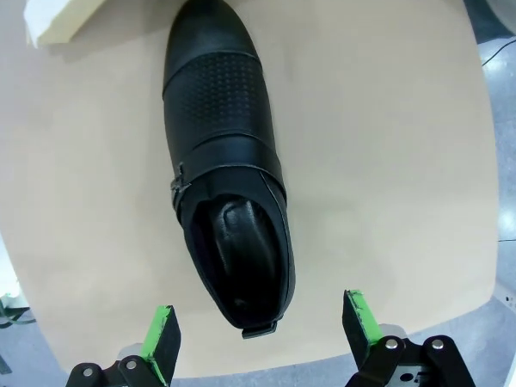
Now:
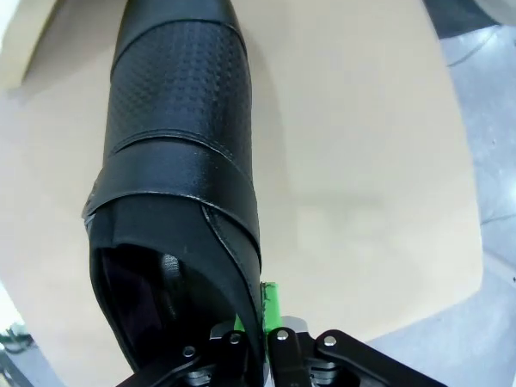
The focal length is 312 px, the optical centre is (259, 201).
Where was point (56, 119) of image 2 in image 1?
[106, 82]
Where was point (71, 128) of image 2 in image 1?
[124, 94]
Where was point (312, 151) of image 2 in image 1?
[371, 155]
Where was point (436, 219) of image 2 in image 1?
[464, 231]
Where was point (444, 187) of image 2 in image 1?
[474, 203]
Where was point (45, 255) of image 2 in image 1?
[67, 227]
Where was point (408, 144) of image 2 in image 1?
[452, 161]
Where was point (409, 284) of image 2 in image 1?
[433, 288]
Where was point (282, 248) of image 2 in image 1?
[329, 244]
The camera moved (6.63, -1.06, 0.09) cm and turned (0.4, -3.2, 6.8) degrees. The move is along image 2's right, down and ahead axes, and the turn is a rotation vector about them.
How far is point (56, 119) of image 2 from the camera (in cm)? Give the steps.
Match in image 1: (106, 82)
Lens distortion: too large to triangulate
Estimated depth ≈ 27.0 cm
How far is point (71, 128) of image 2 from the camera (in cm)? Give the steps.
Match in image 1: (124, 94)
Lens distortion: too large to triangulate
Estimated depth ≈ 27.1 cm
